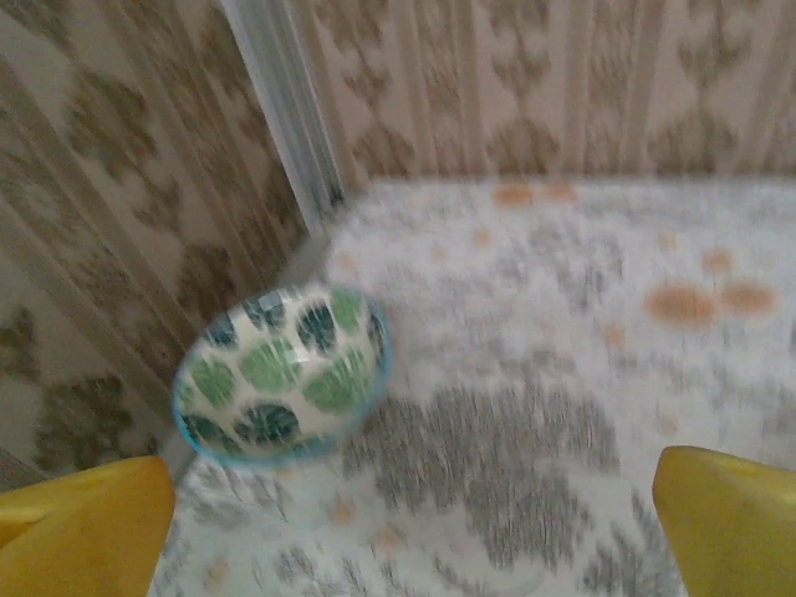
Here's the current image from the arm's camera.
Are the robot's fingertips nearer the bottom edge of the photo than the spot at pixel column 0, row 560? No.
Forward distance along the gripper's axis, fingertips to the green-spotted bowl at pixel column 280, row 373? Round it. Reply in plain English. Around 8 inches to go.
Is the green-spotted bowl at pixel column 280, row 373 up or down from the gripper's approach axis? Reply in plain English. Go down.
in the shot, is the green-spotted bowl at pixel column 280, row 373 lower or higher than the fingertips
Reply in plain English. The green-spotted bowl at pixel column 280, row 373 is higher in the shot.
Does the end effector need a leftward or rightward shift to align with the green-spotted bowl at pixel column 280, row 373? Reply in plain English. Left, as far as I can tell.
